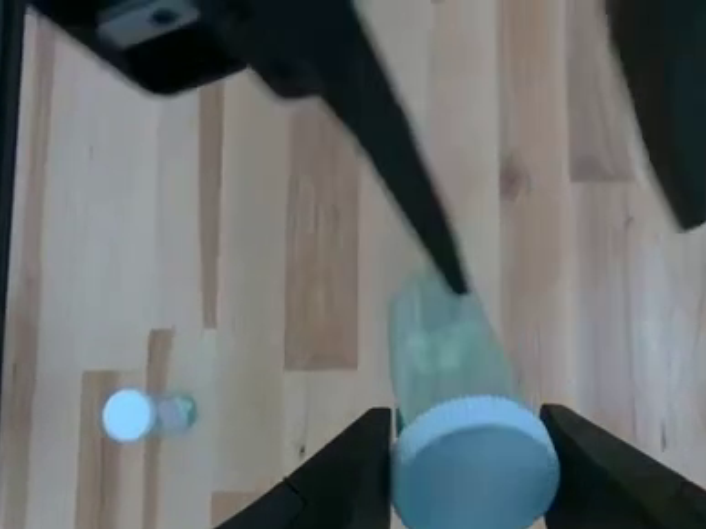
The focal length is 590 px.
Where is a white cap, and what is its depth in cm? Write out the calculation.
Pixel: (477, 464)
Endpoints: (392, 482), (556, 459)
Size in pixels = √((556 - 392)² + (482 - 459)²) = 166 px
True size ≈ 2.5 cm
Depth = focal length × true size / size in pixels = 590 × 2.5 / 166 = 8.9 cm
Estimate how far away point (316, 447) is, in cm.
36.0
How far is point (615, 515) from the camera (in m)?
0.072
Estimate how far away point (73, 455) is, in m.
0.370
